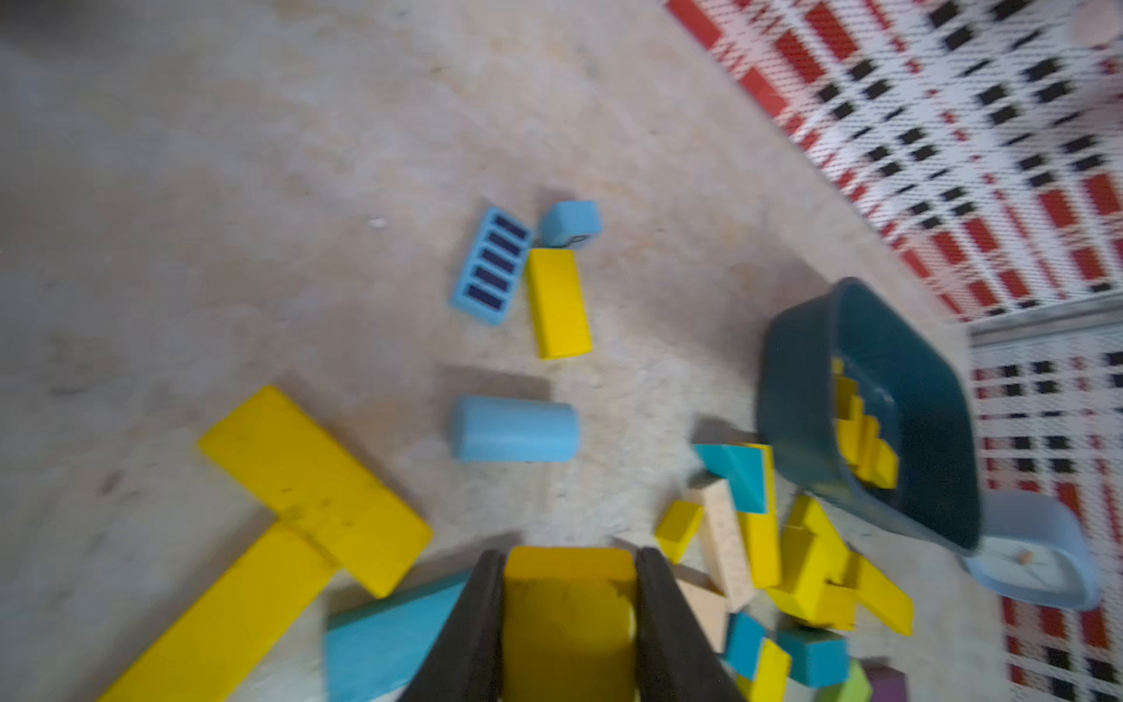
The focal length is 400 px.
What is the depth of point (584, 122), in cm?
28.9
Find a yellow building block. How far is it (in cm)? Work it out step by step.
Location: (224, 635)
Opposite edges: (191, 606), (253, 667)
Apparent span = √((253 − 191)² + (667 − 606)²) = 87 px
Physical span ≈ 2.9 cm
Depth = focal length × physical span ÷ apparent span = 400 × 2.9 ÷ 87 = 13.3 cm
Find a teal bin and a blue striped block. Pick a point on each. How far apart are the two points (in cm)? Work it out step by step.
Teal bin: pixel (797, 376), depth ≈ 29.4 cm
Blue striped block: pixel (497, 257), depth ≈ 21.6 cm
Offset in the image plane ≈ 22.0 cm
Depth offset = 29.4 − 21.6 = 7.8 cm
Distance = √(offset in the image plane² + depth offset²) = √(22.0² + 7.8²) = 23.3 cm
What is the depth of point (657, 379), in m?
0.278
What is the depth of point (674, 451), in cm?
27.3
